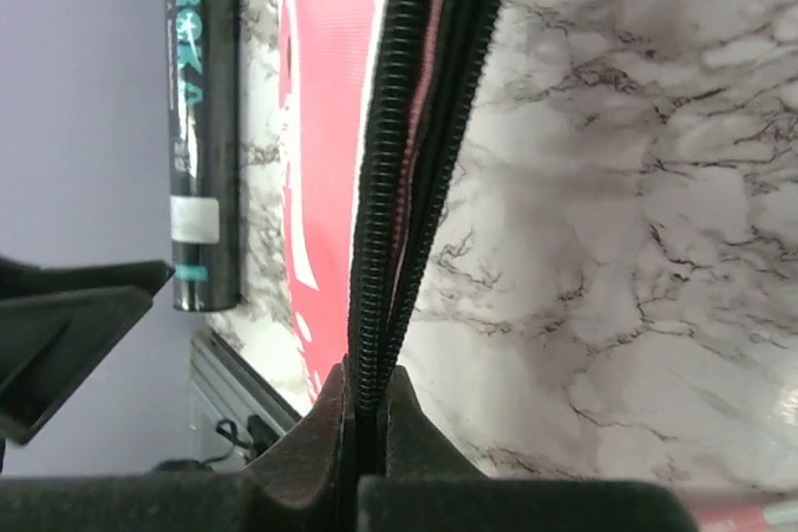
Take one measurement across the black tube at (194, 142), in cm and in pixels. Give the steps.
Physical span ≈ 6.4 cm
Opposite edges: (169, 142), (237, 142)
Apparent span = 237 - 169 = 68 px
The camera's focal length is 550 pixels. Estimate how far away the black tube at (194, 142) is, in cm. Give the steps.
Distance = focal length * physical span / apparent span = 550 * 6.4 / 68 = 51.8 cm
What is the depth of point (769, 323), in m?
0.207
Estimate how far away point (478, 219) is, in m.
0.316
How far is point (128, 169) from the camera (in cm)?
60.0
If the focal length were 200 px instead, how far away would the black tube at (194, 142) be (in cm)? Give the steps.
Distance = focal length * physical span / apparent span = 200 * 6.4 / 68 = 18.8 cm
